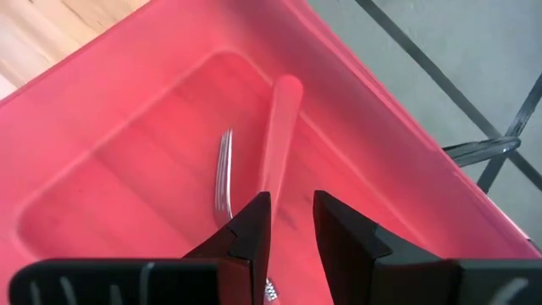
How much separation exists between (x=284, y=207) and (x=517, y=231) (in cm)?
12.8

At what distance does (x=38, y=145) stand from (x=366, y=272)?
0.580 feet

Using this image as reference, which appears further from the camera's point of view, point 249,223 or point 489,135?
point 489,135

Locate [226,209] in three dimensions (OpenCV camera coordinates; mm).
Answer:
(-26, 35, 171)

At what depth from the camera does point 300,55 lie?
0.159 metres

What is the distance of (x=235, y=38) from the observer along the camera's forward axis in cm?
18.3

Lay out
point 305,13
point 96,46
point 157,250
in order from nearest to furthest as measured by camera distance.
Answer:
point 96,46
point 305,13
point 157,250

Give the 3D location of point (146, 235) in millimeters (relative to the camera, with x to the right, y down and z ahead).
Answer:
(-71, 47, 159)

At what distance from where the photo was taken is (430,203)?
0.176 metres

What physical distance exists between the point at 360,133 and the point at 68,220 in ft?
0.581

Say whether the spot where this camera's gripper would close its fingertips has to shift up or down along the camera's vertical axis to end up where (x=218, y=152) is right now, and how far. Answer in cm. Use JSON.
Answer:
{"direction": "up", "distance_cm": 2.0}

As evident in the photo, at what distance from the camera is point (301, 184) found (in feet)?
0.605

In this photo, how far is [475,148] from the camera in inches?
7.50

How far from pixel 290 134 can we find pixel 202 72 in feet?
0.234

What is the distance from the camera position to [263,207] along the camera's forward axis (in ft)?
0.286

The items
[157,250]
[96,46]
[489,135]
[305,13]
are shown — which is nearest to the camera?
[96,46]

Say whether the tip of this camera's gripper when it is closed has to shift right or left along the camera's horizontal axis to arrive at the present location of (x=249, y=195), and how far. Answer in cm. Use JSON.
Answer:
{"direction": "left", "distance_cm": 2.3}

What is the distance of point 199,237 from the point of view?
0.543 ft

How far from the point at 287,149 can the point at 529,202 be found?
1.777 m

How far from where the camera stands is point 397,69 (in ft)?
4.252

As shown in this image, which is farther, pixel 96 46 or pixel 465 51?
pixel 465 51

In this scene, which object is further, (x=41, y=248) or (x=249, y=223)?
(x=41, y=248)

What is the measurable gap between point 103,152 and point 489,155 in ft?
0.812

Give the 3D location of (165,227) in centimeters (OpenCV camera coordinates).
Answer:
(-6.1, 4.3, 16.2)

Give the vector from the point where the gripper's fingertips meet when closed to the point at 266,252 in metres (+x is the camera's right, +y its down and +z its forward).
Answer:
(-0.011, 0.012, -0.025)

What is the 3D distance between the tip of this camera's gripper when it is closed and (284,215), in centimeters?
7.2

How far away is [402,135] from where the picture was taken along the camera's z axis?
150 millimetres
